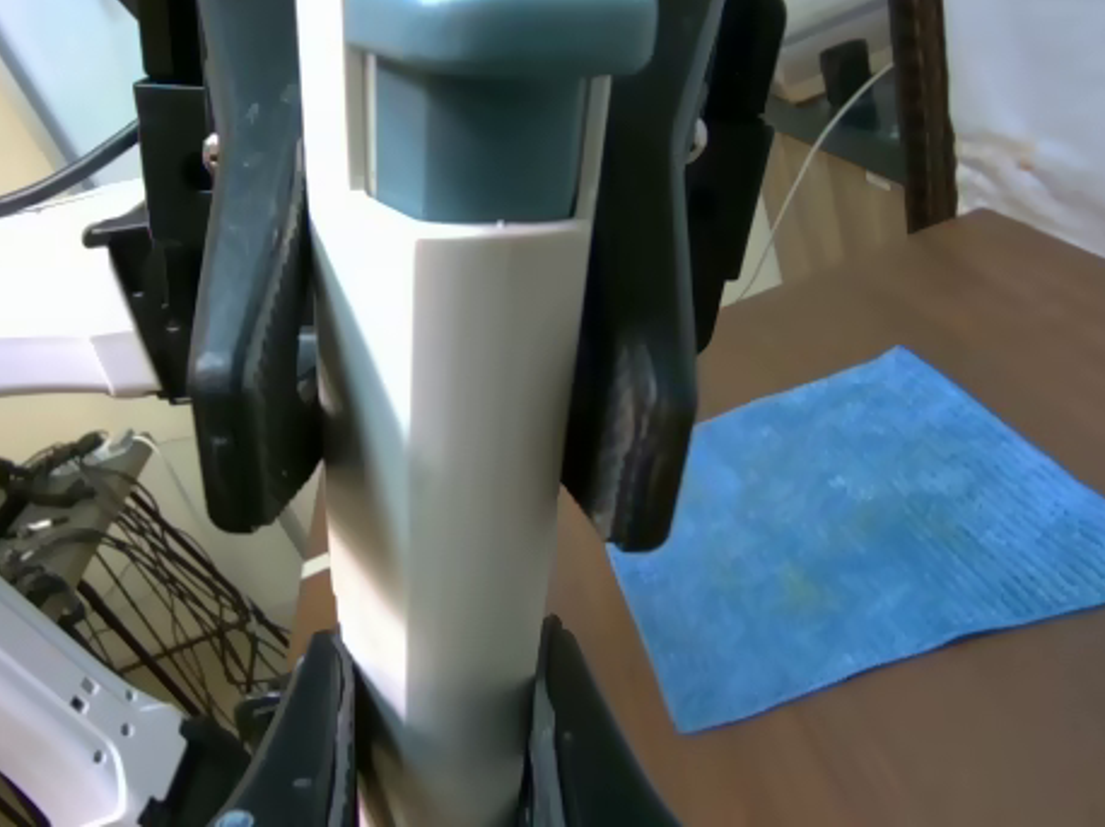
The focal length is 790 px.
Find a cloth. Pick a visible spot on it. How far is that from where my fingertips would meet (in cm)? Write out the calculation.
Where the fingertips would meet: pixel (440, 640), depth ≈ 9.9 cm
Cloth: pixel (889, 534), depth ≈ 54.7 cm
Forward = object depth - fingertip depth = 54.7 - 9.9 = 44.8 cm
Right of the fingertips ≈ 31.4 cm
Down from the fingertips ≈ 6.4 cm
Straight-line distance = √(forward² + right² + down²) = √(44.8² + 31.4² + 6.4²) = 55.1 cm
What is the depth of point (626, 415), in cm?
7.1
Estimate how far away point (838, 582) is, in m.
0.533
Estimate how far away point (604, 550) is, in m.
0.655
